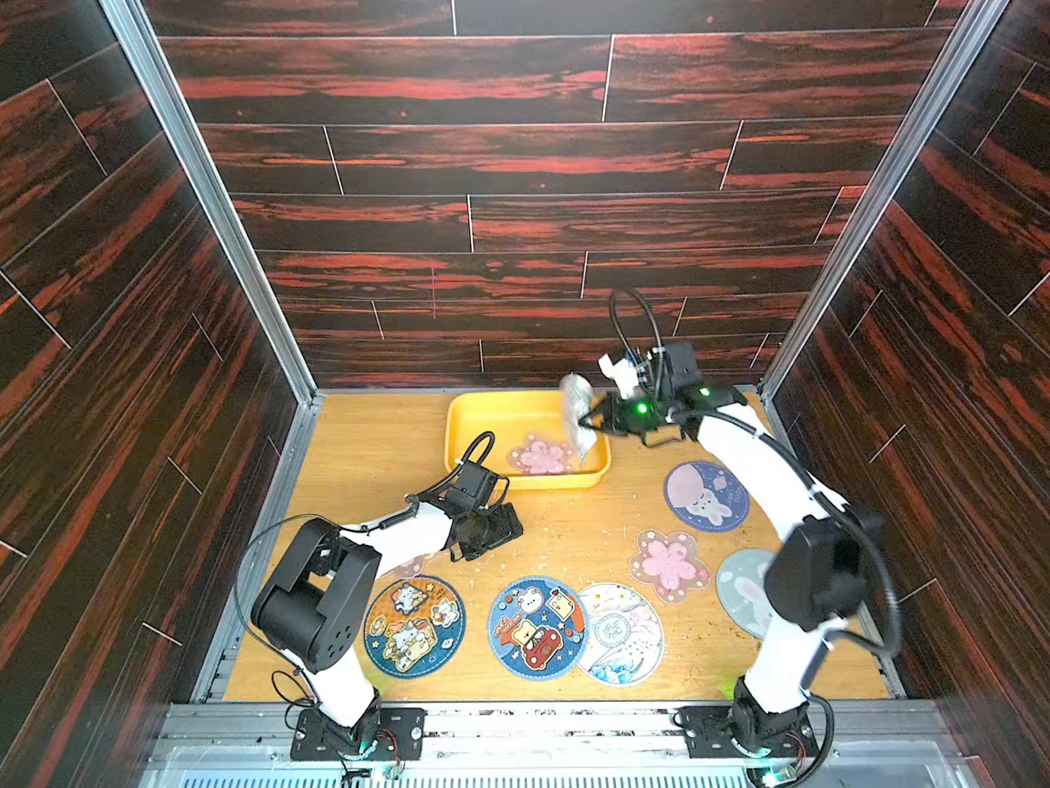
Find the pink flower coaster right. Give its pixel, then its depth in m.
(671, 564), 0.928 m
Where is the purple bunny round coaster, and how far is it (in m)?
(696, 500), 1.007 m
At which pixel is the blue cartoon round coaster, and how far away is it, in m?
(537, 628), 0.852 m
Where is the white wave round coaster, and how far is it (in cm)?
(626, 629), 85.2 cm
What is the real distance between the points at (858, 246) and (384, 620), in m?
1.14
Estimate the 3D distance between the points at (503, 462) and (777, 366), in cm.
71.3
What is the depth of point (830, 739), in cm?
69.0
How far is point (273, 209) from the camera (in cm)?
89.1
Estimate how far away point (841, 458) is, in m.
0.98
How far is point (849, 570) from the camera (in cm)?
50.9
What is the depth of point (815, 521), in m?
0.49
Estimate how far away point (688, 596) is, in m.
0.89
